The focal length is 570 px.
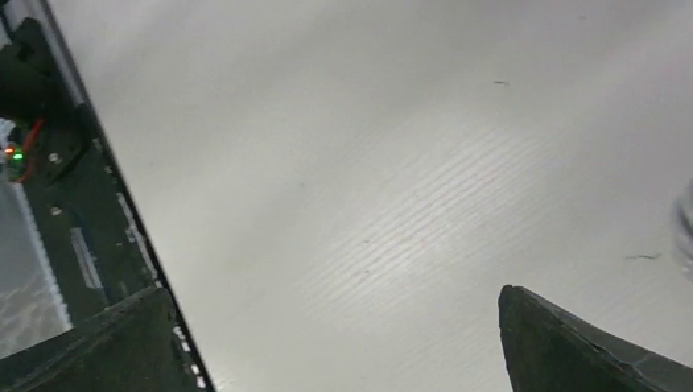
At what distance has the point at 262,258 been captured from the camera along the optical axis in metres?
0.440

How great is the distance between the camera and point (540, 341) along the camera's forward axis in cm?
11.8

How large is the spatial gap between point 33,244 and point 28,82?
0.534 feet

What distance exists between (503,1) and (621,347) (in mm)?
326

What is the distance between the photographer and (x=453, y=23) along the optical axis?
0.396 metres

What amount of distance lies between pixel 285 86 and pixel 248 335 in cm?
19.7

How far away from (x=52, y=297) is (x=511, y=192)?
44.6cm

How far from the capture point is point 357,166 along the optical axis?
41.3 cm

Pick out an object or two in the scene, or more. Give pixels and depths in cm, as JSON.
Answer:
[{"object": "black base rail", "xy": [111, 244], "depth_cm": 52.1}]

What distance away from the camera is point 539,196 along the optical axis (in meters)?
0.349

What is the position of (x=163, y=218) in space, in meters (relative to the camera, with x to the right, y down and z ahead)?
(-0.161, 0.020, 0.498)

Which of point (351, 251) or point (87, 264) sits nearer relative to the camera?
point (351, 251)

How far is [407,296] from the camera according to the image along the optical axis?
0.378 meters

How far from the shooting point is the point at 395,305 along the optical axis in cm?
38.1

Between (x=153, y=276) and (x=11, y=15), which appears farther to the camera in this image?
(x=11, y=15)

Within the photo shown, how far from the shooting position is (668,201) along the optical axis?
0.316 m

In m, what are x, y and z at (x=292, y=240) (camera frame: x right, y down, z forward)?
(-0.041, 0.034, 0.429)

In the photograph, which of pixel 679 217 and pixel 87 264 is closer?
pixel 679 217
